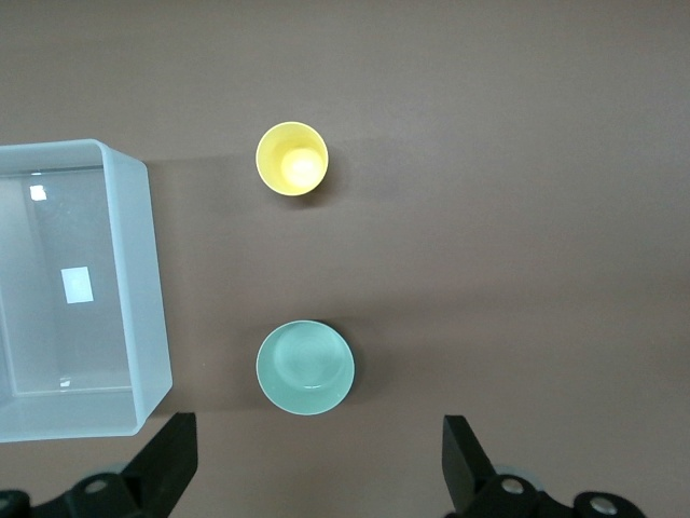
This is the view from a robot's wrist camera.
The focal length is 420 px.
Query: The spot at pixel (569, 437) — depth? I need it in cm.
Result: 56.0 centimetres
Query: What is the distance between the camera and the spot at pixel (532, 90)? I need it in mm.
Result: 506 millimetres
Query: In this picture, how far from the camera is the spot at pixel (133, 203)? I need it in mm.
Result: 482 millimetres
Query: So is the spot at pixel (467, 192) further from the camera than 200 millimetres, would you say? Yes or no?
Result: Yes
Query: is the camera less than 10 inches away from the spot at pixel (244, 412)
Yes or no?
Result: No
